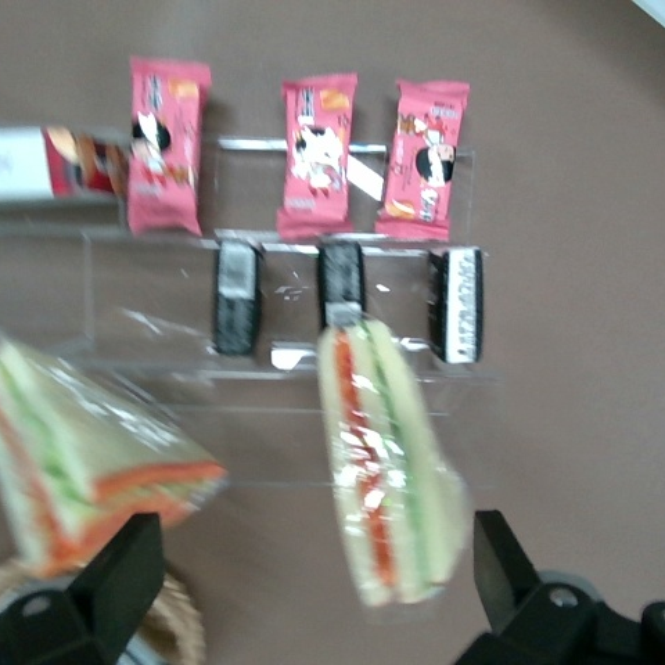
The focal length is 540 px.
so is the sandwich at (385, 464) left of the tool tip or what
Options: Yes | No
No
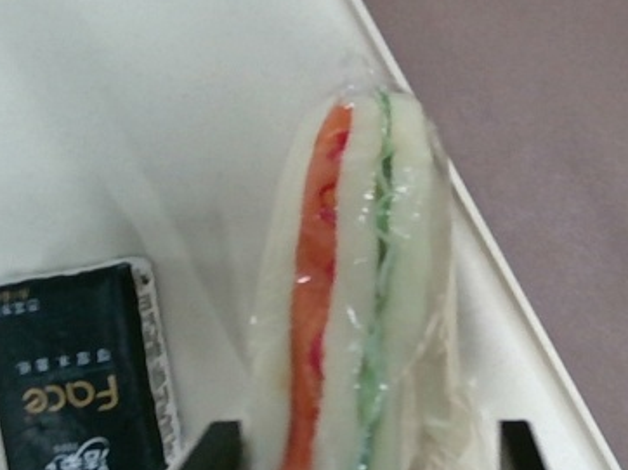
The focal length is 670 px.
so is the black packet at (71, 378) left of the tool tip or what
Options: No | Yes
Yes
